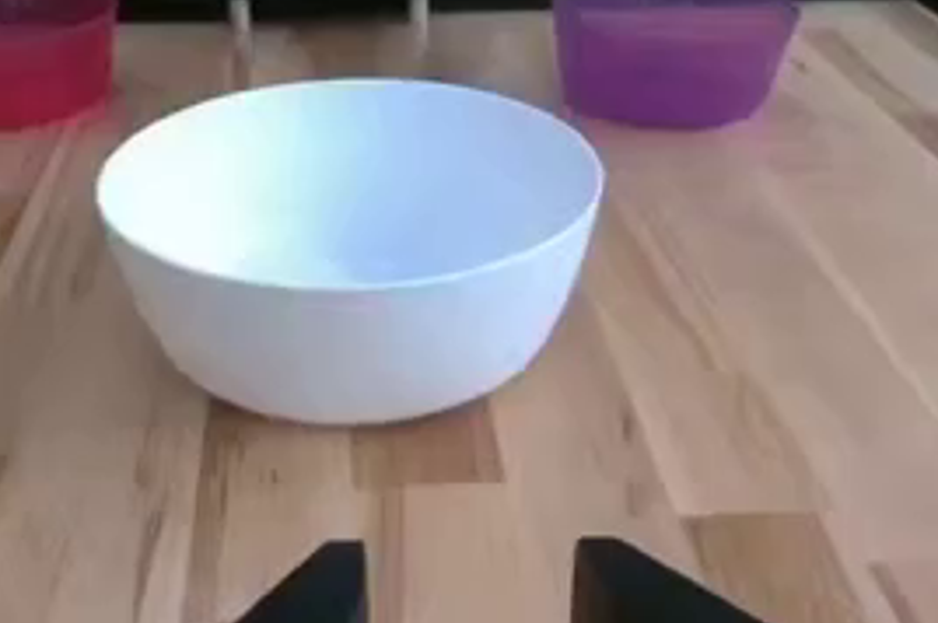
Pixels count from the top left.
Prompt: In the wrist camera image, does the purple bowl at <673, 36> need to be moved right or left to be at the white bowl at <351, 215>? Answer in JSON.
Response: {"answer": "left"}

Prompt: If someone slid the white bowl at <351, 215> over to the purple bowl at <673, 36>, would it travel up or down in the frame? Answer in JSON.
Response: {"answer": "up"}

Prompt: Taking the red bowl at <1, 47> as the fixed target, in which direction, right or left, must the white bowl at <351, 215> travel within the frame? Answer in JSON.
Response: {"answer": "left"}

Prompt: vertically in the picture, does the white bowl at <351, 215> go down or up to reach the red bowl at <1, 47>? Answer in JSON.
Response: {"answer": "up"}

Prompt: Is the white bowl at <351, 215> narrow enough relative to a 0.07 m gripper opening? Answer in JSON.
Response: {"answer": false}

